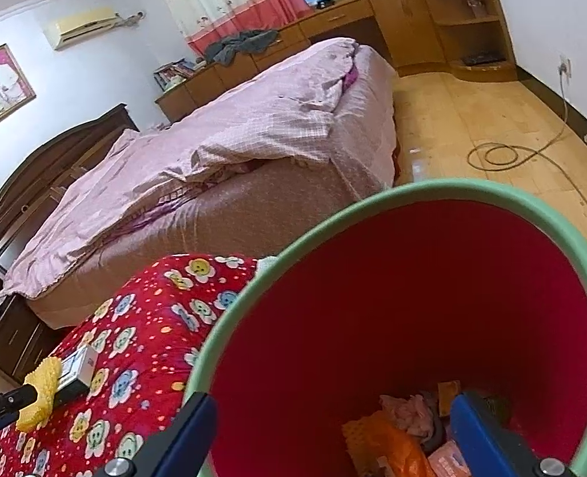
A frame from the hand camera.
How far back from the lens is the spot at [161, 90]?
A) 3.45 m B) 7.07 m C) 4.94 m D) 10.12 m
A)
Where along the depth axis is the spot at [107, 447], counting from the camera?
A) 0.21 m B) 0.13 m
A)
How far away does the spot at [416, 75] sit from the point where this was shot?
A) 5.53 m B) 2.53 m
B)
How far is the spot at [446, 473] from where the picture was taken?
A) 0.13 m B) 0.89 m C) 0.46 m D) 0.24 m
D)
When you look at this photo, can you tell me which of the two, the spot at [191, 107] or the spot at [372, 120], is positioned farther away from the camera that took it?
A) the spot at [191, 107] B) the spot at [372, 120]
A)
